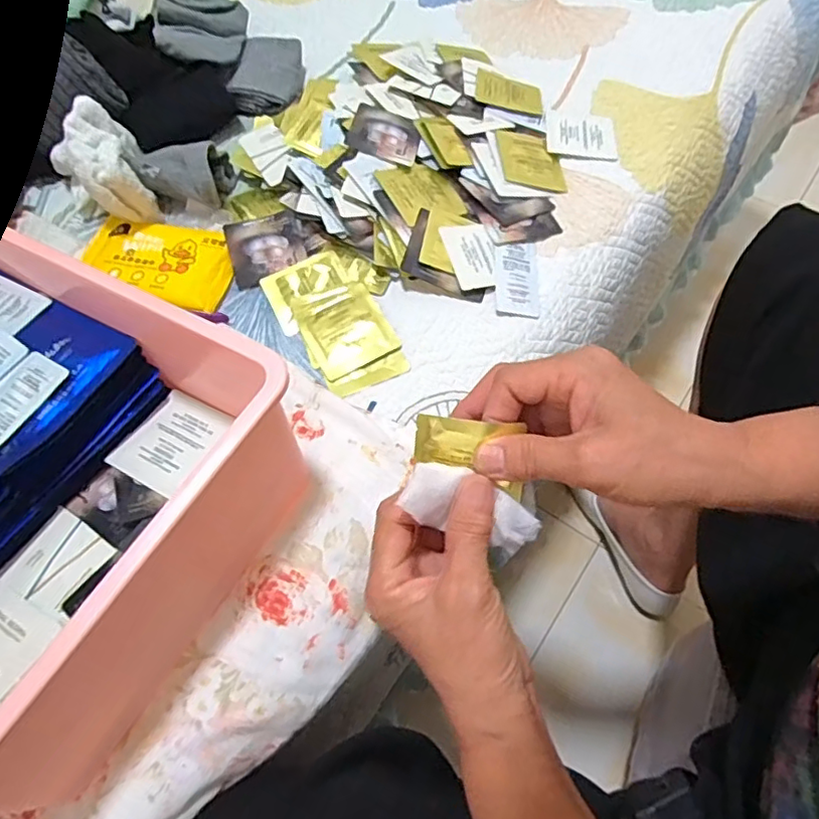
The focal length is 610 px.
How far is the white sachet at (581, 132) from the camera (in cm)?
55.8
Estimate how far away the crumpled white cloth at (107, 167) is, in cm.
50.0
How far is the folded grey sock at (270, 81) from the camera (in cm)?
59.4
